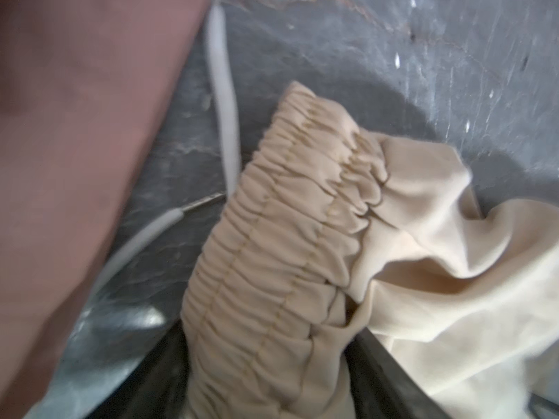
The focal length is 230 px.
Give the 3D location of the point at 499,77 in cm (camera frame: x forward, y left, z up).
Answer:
(15.4, -13.9, 7.8)

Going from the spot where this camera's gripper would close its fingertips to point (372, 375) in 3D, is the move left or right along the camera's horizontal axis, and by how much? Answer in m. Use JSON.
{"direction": "right", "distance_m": 0.031}

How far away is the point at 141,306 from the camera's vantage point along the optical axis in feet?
0.280

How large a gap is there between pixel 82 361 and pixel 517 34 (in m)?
0.274

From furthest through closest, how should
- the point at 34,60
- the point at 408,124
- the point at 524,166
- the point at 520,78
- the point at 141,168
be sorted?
the point at 524,166 > the point at 520,78 > the point at 408,124 > the point at 141,168 > the point at 34,60

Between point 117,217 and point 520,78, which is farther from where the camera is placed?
point 520,78

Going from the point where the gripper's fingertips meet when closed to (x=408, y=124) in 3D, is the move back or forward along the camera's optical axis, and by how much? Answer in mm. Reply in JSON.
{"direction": "forward", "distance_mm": 30}

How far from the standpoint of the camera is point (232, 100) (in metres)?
0.082

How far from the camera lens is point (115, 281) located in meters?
0.079

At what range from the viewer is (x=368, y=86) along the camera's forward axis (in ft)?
0.356

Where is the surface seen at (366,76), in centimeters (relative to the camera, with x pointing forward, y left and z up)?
(10.6, -3.9, 5.6)

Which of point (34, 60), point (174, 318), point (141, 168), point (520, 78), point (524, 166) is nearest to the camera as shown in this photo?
point (34, 60)

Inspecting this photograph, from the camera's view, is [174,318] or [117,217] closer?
[117,217]

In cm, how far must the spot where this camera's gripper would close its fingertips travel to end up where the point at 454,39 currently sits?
16.8

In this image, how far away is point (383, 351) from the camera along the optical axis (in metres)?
0.068

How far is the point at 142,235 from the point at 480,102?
199 millimetres

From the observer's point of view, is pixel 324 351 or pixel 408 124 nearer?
pixel 324 351

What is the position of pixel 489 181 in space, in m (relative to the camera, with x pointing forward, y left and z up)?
(0.179, -0.151, 0.019)

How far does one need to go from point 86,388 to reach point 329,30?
0.157m

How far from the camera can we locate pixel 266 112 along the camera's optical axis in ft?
0.292

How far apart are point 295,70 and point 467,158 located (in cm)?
13.6

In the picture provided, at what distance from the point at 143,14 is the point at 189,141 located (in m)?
0.033

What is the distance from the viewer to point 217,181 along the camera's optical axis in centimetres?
8.7

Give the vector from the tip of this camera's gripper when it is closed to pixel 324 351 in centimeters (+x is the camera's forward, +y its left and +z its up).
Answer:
(-2.8, -1.9, 1.1)

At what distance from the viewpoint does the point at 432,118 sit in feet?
0.438

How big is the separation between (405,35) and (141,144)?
0.124m

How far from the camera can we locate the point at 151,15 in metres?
0.059
